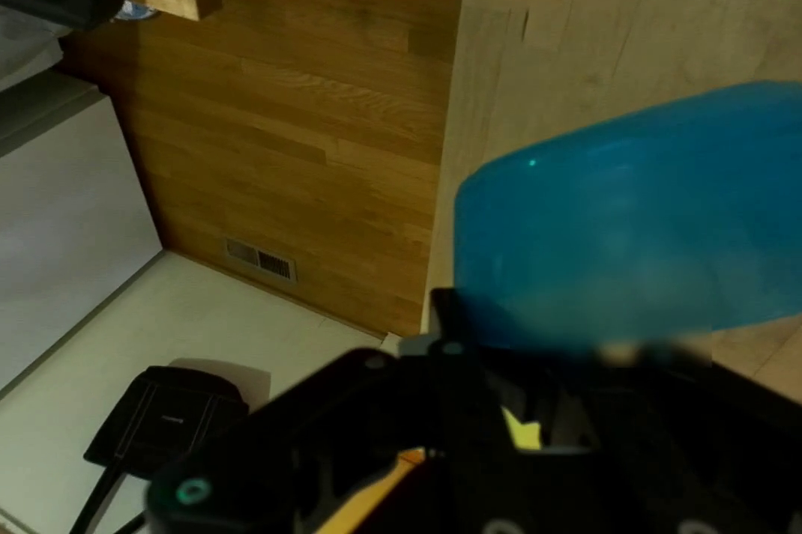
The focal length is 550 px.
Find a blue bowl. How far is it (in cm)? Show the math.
Location: (636, 220)
Edges: (632, 113), (671, 338)
Apparent span = sqrt((671 - 632)^2 + (338 - 113)^2) = 228 px
True span ≈ 4.8 cm
Distance from the camera = focal length * true span / apparent span = 550 * 4.8 / 228 = 11.6 cm
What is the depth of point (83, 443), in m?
1.764
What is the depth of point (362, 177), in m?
1.569
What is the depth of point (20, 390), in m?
1.896
